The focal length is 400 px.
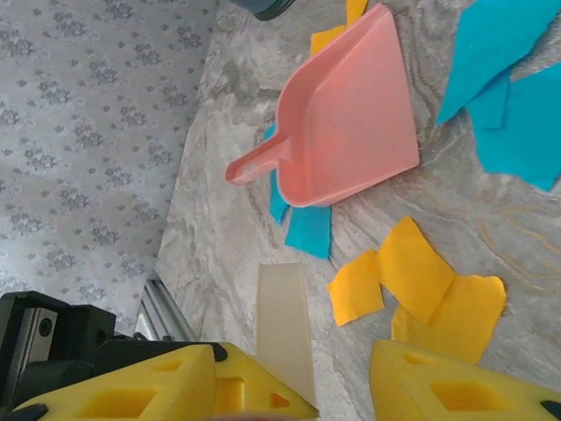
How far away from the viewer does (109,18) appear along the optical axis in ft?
2.236

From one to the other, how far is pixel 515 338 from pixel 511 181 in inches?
3.12

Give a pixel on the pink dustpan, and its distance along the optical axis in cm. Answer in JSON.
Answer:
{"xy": [353, 119], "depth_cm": 32.5}

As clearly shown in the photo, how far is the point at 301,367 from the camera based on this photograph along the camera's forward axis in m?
0.133

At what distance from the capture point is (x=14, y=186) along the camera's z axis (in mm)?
666

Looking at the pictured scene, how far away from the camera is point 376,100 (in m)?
0.305

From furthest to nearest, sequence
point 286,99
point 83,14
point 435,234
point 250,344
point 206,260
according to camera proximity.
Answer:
point 83,14 > point 206,260 > point 250,344 > point 286,99 > point 435,234

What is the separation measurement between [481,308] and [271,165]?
8.71 inches

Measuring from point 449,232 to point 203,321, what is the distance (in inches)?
14.81

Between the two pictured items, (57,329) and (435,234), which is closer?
(57,329)

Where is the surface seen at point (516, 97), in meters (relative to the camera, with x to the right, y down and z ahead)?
(0.127, -0.061, 0.209)

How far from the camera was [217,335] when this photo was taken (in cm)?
47.5

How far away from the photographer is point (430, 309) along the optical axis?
22.9 cm

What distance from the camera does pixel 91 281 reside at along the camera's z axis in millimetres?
754

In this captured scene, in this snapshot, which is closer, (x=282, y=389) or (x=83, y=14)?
(x=282, y=389)

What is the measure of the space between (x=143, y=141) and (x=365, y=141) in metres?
0.548

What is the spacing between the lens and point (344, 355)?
0.286 metres

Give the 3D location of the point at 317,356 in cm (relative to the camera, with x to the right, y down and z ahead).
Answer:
(3.0, 11.5, 31.0)
